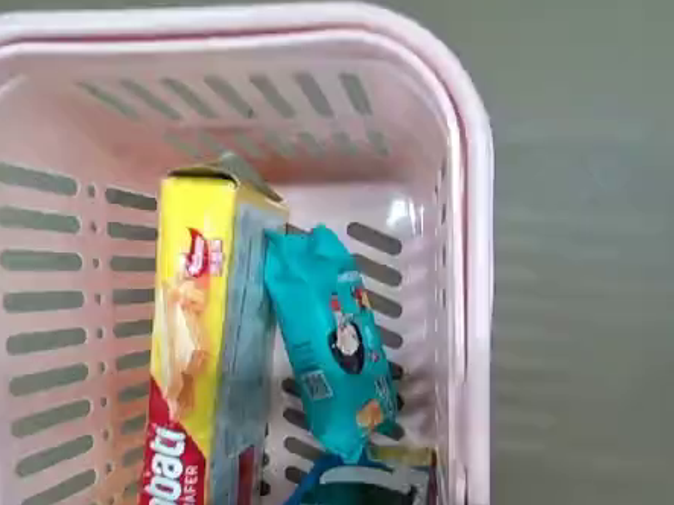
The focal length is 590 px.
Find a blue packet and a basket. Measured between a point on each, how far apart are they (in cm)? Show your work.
Blue packet: at (312, 280), depth ≈ 30.0 cm
Basket: at (66, 110), depth ≈ 23.1 cm
Gap in the image plane ≈ 10.4 cm
Depth gap = 30.0 − 23.1 = 6.9 cm
Total distance = √(gap in the image plane² + depth gap²) = √(10.4² + 6.9²) = 12.5 cm
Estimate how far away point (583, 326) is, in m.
0.344
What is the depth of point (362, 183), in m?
0.338
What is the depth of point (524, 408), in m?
0.350
